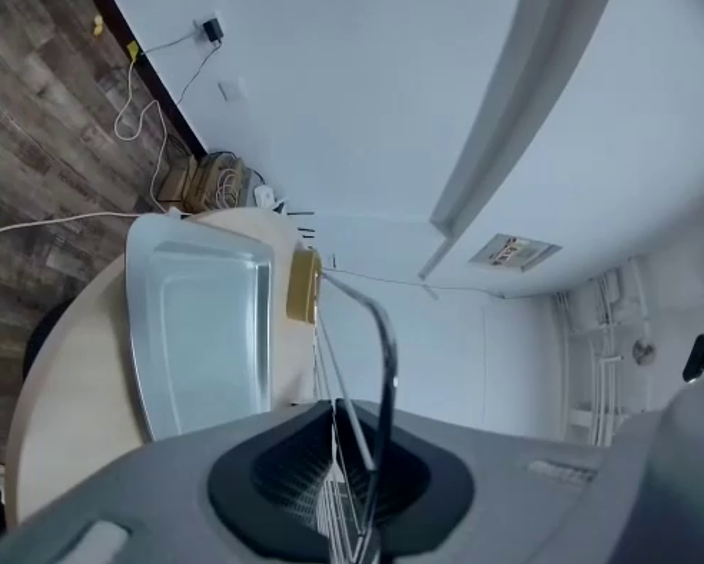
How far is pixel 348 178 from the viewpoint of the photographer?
3.608ft

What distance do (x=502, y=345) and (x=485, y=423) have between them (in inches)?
28.81

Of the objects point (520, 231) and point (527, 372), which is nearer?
point (520, 231)

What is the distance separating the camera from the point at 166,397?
0.418 ft

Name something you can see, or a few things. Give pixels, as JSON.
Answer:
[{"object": "wire rack", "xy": [388, 345]}]

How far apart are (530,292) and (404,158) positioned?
198.0cm

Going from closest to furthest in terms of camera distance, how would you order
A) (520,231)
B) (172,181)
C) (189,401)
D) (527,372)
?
(189,401)
(172,181)
(520,231)
(527,372)

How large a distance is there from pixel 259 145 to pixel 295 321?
0.896 meters

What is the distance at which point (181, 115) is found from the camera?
66.1 centimetres

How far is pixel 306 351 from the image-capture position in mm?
634

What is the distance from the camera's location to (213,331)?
20.0cm

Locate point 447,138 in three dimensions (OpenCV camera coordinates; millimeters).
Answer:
(419, -627, 824)

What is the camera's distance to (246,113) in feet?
2.399

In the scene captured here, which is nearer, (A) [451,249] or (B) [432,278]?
(A) [451,249]

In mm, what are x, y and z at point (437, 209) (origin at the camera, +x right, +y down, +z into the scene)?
(528, -449, 1283)

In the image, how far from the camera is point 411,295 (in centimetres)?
193.0

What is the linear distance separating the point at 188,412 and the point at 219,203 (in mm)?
916

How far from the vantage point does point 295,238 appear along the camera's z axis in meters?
0.456
